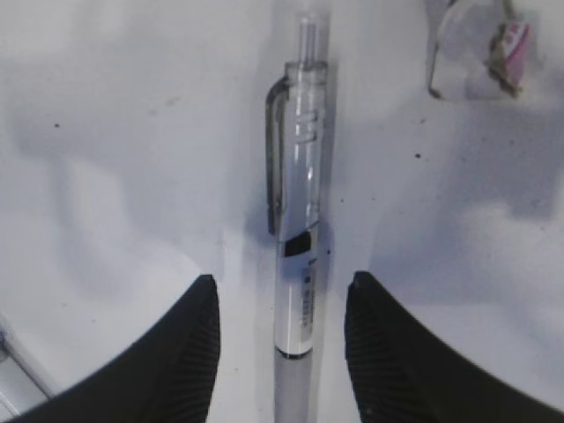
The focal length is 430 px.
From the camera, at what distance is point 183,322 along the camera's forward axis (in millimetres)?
91

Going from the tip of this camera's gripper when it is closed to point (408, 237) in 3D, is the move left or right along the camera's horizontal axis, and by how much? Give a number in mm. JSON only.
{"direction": "right", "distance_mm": 36}

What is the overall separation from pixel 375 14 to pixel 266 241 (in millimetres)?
68

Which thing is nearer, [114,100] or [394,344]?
[394,344]

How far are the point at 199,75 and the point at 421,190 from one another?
68mm

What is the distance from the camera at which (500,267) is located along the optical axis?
0.390 ft

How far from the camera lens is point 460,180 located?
0.12 m

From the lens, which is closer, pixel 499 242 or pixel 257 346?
pixel 499 242

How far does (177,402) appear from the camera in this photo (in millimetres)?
79

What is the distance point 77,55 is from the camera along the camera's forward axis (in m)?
0.12

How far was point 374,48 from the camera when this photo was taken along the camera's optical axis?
108mm

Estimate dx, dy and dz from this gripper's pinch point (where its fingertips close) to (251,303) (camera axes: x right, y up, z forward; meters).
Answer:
(-0.009, -0.009, 0.016)

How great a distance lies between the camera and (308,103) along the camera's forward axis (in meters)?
0.11

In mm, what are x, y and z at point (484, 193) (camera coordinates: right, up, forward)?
(53, 0, 115)

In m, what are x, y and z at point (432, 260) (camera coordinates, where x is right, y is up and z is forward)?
(0.042, -0.018, 0.122)

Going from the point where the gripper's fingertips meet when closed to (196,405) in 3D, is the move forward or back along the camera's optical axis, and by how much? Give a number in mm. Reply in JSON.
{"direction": "back", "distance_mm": 27}

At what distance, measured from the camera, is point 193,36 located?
0.377 ft

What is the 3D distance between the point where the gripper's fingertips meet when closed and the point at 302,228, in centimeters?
1.8

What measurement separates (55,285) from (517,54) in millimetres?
154

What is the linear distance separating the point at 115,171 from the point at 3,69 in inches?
1.71

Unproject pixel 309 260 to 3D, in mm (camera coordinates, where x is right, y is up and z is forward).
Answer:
(7, -18, 120)

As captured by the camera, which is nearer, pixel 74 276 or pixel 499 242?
pixel 499 242

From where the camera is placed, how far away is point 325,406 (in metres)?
0.15

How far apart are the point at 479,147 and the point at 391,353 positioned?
0.198ft

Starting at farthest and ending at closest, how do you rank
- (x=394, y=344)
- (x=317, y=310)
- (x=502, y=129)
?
(x=317, y=310), (x=502, y=129), (x=394, y=344)

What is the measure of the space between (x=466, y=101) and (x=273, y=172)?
2.03 inches

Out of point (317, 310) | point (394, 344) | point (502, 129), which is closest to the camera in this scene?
point (394, 344)
